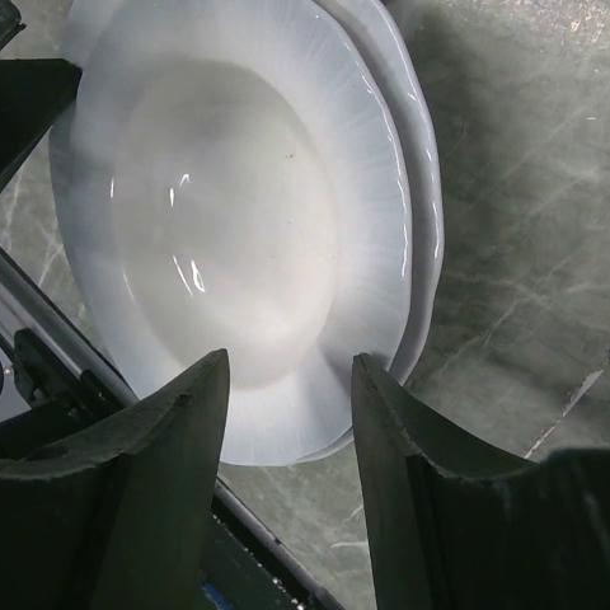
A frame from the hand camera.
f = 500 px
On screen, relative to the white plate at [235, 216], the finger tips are lower.
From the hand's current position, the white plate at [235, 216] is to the left.
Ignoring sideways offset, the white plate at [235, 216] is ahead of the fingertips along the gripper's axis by 8 centimeters.
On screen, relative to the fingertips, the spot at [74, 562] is lower.
